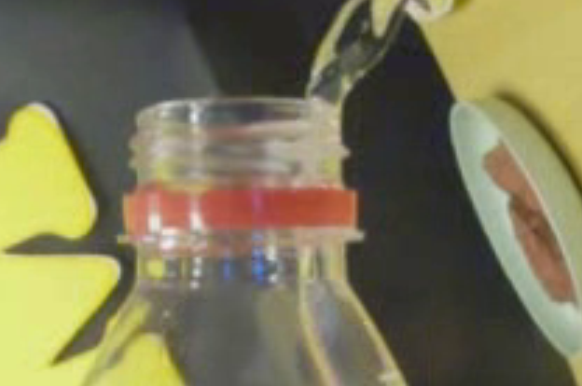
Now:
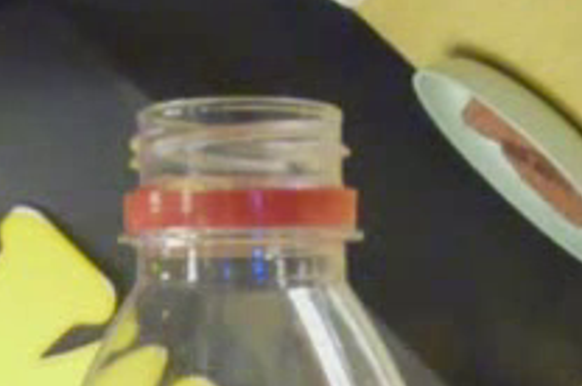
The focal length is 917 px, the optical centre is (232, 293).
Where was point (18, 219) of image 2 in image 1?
[31, 114]
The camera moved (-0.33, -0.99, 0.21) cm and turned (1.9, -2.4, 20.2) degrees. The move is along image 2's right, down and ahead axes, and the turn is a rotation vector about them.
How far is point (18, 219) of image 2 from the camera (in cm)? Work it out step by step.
Match in image 1: (31, 114)
Lens distortion: too large to triangulate
Depth by eye ≈ 86.0 cm
